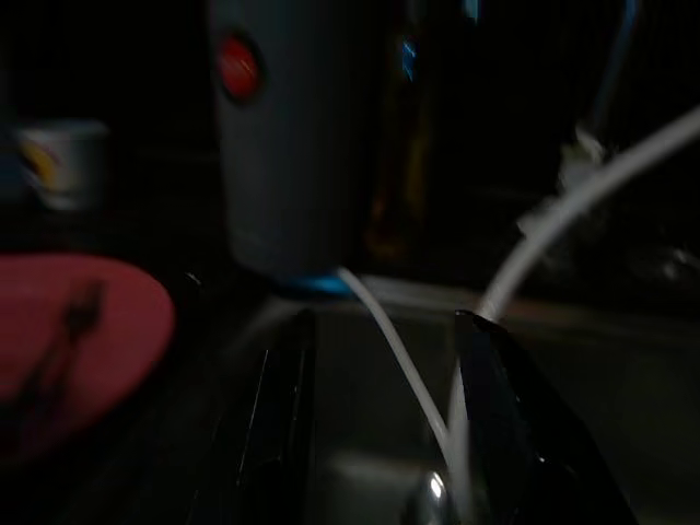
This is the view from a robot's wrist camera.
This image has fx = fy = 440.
<question>The spot at pixel (617, 79) closer than the spot at pixel (632, 271)? Answer yes or no.</question>
<answer>yes</answer>
<question>From the camera's point of view, is the white hose at (399, 361) or the spot at pixel (142, 315) farther away?</question>
<answer>the white hose at (399, 361)</answer>
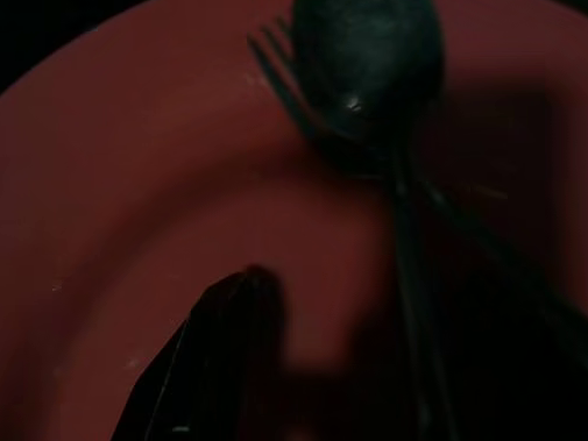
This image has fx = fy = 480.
<question>From the camera's point of view, is the spot at pixel (342, 372) or the spot at pixel (246, 130) farther away?</question>
<answer>the spot at pixel (246, 130)</answer>
